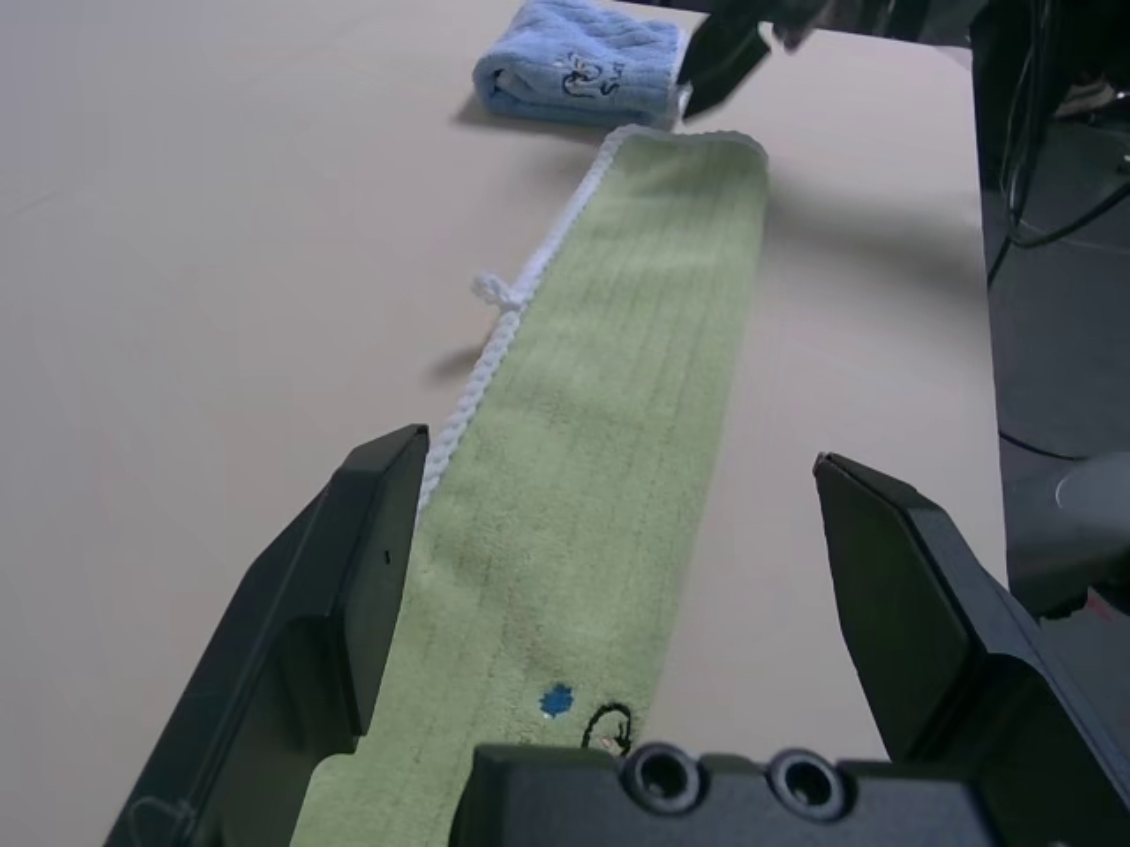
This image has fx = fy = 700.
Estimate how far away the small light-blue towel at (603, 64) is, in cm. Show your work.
Actual size: about 12.2 cm
Edges: (488, 51), (674, 72)
Size in the image = sqrt((674 - 488)^2 + (72 - 51)^2) = 187 px
Distance = focal length * actual size / size in the image = 700 * 12.2 / 187 = 45.7 cm
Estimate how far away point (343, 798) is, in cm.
20.6
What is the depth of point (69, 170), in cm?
42.1
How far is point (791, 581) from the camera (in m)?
0.27
